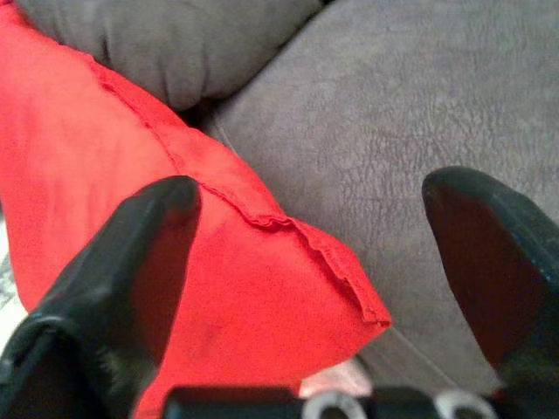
Operator: At what distance from the camera does the spot at (261,175) appear? No need to be exact.
Robot: Roughly 22 cm from the viewpoint.
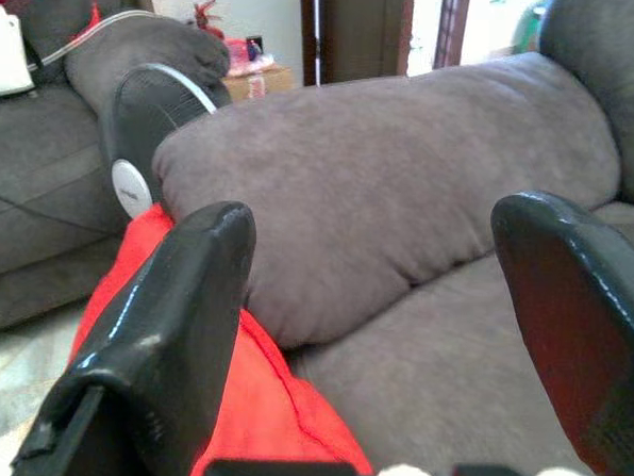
Operator: At what distance from the camera does the spot at (472,286) appear? No need to be exact.
Robot: Roughly 41 cm from the viewpoint.
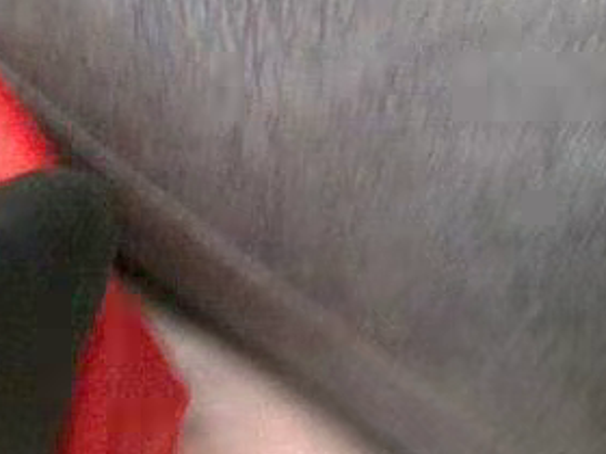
Operator: At what distance from the camera does the spot at (598,100) appear? No need to be exact.
Robot: Roughly 11 cm from the viewpoint.
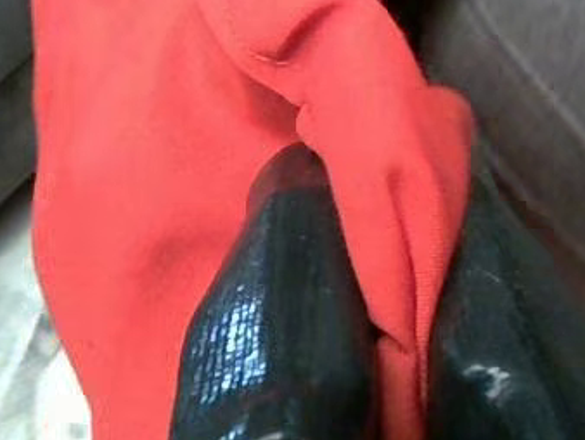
Operator: At what distance from the camera does the spot at (217,158) appear? No need to be exact.
Robot: Roughly 12 cm from the viewpoint.
